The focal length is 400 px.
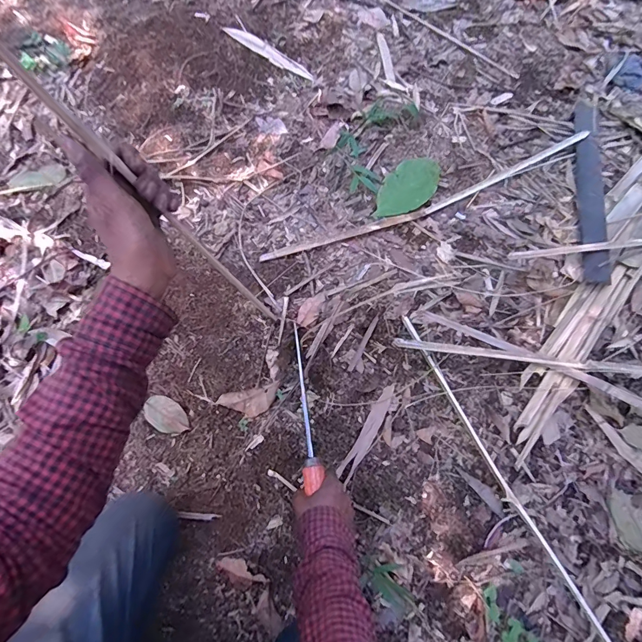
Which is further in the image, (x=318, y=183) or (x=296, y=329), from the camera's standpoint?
(x=318, y=183)

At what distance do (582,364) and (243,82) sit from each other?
93.8 centimetres

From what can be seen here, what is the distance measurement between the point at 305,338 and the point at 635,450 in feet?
1.906

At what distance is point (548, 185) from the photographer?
83.0cm

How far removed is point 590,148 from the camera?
842mm

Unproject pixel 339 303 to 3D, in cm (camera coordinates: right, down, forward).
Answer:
(3.5, -3.2, 75.3)

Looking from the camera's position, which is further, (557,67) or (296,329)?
(557,67)

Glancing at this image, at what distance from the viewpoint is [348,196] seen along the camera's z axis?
835mm

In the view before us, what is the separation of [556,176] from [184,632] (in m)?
1.060

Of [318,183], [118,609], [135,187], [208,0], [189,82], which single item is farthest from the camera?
[208,0]

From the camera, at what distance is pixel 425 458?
2.146 ft

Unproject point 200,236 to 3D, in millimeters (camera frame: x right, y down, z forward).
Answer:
(-250, -174, 824)

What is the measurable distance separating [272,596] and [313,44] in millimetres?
1181

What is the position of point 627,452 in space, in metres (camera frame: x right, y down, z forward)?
(0.505, 0.216, 0.656)

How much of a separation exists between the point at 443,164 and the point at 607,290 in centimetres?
40.3

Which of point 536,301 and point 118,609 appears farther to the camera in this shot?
point 536,301

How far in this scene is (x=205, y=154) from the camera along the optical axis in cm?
88.8

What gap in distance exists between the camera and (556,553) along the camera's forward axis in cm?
60.0

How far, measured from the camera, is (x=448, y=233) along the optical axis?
0.799 metres

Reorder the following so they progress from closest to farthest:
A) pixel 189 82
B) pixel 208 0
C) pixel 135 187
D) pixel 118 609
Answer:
pixel 135 187, pixel 118 609, pixel 189 82, pixel 208 0

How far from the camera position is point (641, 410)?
673 millimetres

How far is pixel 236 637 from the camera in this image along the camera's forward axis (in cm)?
58.3

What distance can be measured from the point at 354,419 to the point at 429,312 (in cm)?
24.4
